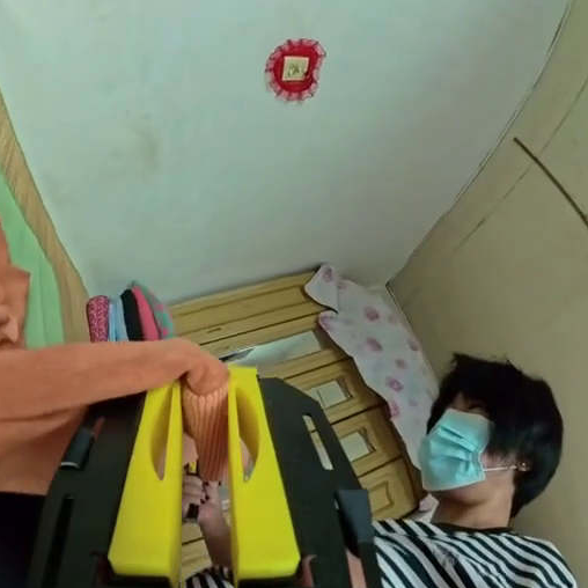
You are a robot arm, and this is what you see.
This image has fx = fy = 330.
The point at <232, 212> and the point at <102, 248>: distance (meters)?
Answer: It's about 0.63 m.
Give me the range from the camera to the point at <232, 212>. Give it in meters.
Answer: About 1.55 m.
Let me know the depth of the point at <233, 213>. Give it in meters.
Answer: The depth is 1.56 m.
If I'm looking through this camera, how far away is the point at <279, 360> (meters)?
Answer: About 1.91 m.
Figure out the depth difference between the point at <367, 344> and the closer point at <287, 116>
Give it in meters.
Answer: It's 0.77 m farther away.
